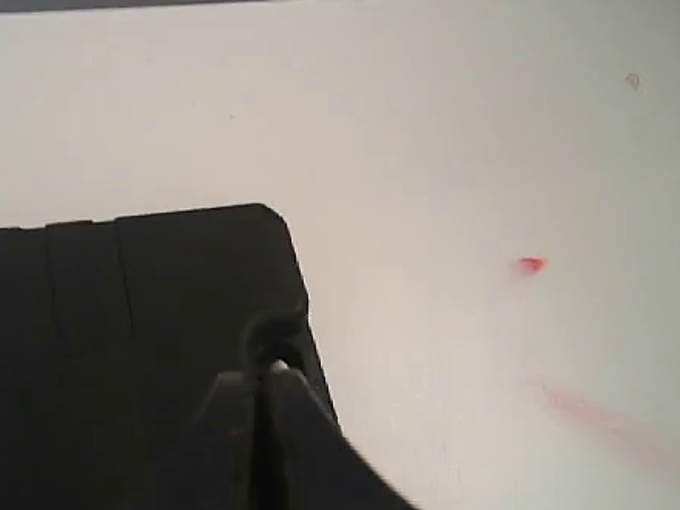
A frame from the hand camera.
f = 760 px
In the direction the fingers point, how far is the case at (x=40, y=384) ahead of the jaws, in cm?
22.1 cm
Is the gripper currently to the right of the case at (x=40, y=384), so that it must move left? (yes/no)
Yes
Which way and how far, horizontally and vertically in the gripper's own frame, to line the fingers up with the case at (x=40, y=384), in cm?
Left by 10.3 cm, down by 11.5 cm
